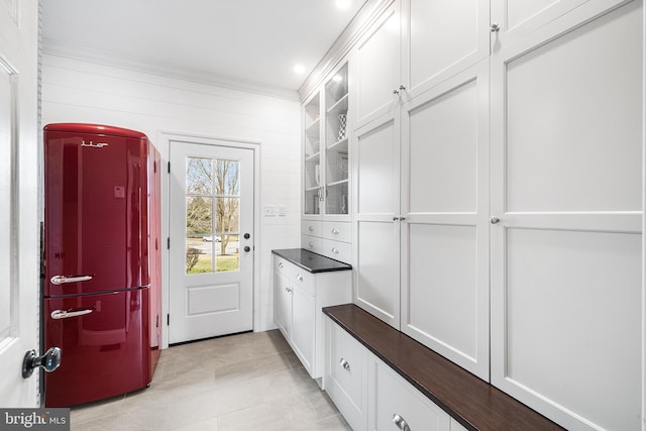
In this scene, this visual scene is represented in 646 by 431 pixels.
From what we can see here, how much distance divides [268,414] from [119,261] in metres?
1.44

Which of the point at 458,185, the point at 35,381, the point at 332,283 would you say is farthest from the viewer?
the point at 332,283

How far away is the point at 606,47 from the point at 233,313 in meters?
3.20

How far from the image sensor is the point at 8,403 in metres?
0.62

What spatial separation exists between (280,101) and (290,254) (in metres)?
1.76

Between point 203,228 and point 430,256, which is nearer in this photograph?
point 430,256

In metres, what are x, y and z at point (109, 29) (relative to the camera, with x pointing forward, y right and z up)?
(2.20, -1.69, 1.47)

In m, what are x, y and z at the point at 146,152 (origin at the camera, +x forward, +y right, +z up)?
(2.04, -1.29, 0.46)

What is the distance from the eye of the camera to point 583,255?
33.4 inches

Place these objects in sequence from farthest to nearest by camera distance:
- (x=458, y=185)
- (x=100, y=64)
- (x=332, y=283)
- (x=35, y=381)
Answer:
(x=100, y=64), (x=332, y=283), (x=458, y=185), (x=35, y=381)

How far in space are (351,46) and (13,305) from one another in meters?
2.35

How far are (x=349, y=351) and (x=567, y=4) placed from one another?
179 centimetres

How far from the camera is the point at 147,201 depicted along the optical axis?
2.05 metres

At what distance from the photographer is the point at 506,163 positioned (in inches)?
41.7

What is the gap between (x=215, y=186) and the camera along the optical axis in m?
2.92

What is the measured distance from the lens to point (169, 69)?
272 centimetres

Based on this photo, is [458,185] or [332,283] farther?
[332,283]

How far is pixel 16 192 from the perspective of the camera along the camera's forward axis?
0.67m

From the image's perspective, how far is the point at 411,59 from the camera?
1531 millimetres

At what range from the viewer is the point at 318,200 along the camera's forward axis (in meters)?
2.80

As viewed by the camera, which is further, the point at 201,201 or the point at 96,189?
the point at 201,201

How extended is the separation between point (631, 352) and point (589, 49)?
0.87 m

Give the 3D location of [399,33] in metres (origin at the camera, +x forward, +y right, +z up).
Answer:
(1.62, 0.44, 1.05)
